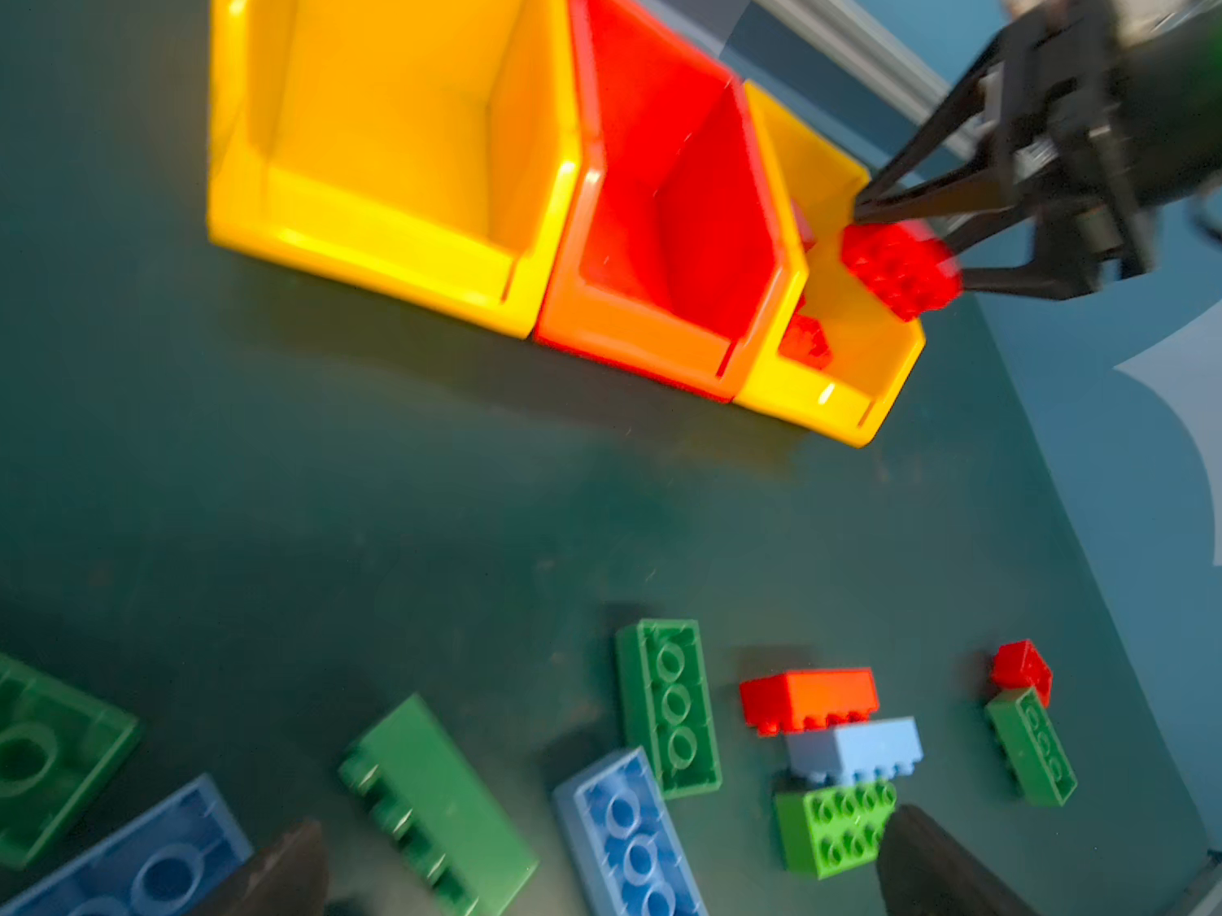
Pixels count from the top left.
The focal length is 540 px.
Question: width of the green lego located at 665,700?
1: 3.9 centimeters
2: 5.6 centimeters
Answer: 1

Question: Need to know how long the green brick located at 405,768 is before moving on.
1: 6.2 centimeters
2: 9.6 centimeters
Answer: 1

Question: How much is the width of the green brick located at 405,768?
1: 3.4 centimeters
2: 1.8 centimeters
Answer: 1

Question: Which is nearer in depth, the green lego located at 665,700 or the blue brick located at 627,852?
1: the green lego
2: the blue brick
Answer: 2

